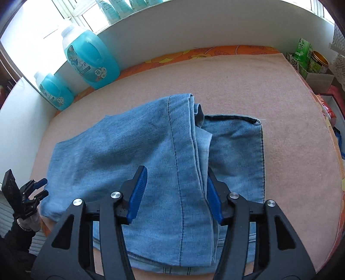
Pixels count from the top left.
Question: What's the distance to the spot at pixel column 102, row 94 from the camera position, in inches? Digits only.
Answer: 15.0

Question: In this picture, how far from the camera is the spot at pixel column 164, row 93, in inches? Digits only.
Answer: 10.6

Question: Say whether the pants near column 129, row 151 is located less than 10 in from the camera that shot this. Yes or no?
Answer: yes

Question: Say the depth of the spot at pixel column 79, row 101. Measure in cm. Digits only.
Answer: 45.3

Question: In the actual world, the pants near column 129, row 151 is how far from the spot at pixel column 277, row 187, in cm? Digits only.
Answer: 20.9

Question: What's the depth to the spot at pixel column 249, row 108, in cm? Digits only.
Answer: 18.7

